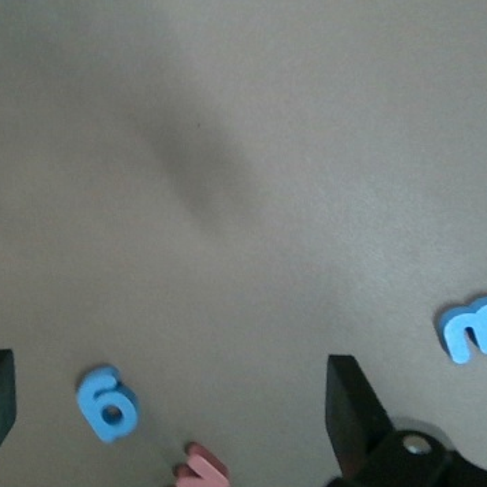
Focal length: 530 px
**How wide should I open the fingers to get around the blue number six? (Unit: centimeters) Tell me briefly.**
Approximately 2.5 centimetres.

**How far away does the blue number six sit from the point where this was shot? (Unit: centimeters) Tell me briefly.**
Approximately 25.7 centimetres.

